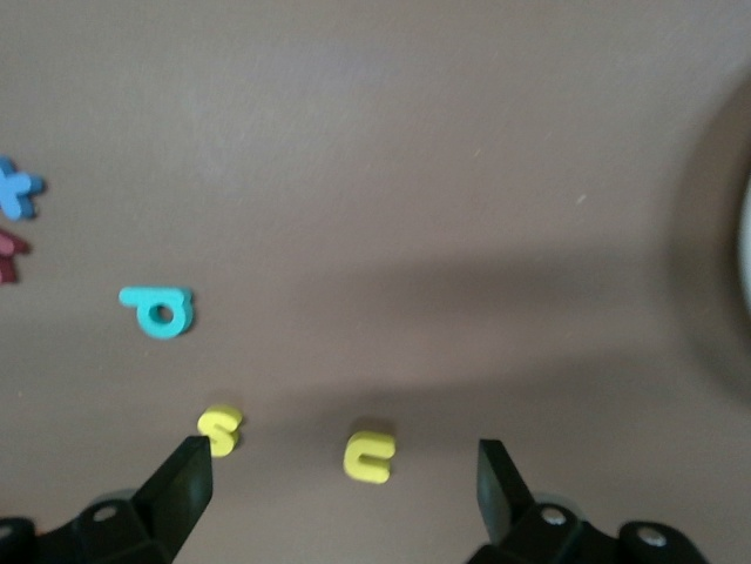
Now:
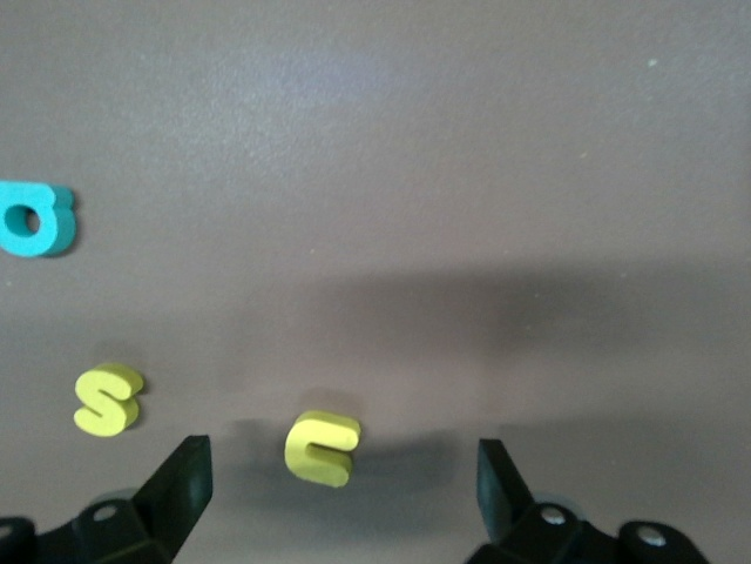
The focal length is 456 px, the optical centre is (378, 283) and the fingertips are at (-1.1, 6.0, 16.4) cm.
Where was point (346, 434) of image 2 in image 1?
[386, 447]
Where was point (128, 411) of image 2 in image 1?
[234, 438]
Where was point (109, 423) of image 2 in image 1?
[221, 447]
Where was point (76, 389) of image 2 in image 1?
[199, 425]
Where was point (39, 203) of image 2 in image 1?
[173, 303]
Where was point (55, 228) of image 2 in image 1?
[184, 318]
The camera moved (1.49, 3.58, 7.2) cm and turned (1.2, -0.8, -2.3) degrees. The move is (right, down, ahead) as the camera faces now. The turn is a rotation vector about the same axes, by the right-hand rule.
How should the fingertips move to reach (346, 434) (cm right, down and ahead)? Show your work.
In image 1: (386, 447)
Lens distortion: small
Corrected for the turn = (386, 447) rotated by (-1.2, 0.8, 2.3) degrees = (386, 458)
Shift in x = 386 - 346 = 40 px
Pixels from centre = 386 - 378 = 8 px
Depth = (focal length * move right - pixels from centre * move ahead) / shift = (456 * 1.49 - 8 * 7.2) / 40 = (679.44 - 57.6) / 40 = 621.84 / 40 = 15.5 cm
Right of the camera = (x - centre x) * depth / focal length = (346 - 378) * 15.5 / 456 = -1.1 cm
Down from the camera = (y - centre y) * depth / focal length = (434 - 283) * 15.5 / 456 = 5.1 cm
From the fingertips = (right, down, depth) - fingertips = (-1.1, 5.1, 15.5) - (-1.1, 6.0, 16.4) = (0.0, -0.9, -0.9) cm
Is that point where the fingertips would close? yes
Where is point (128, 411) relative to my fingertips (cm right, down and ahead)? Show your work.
In image 1: (234, 438)
Lens distortion: small
Corrected for the turn = (234, 438) rotated by (-1.2, 0.8, 2.3) degrees = (234, 442)
Shift in x = 234 - 128 = 106 px
Pixels from centre = 234 - 378 = -144 px
Depth = (focal length * move right - pixels from centre * move ahead) / shift = (456 * 1.49 - (-144) * 7.2) / 106 = (679.44 - (-1036.8)) / 106 = 1716.24 / 106 = 16.2 cm
Right of the camera = (x - centre x) * depth / focal length = (128 - 378) * 16.2 / 456 = -8.9 cm
Down from the camera = (y - centre y) * depth / focal length = (411 - 283) * 16.2 / 456 = 4.5 cm
From the fingertips = (right, down, depth) - fingertips = (-8.9, 4.5, 16.2) - (-1.1, 6.0, 16.4) = (-7.8, -1.5, -0.2) cm
Is that point where the fingertips would close? no
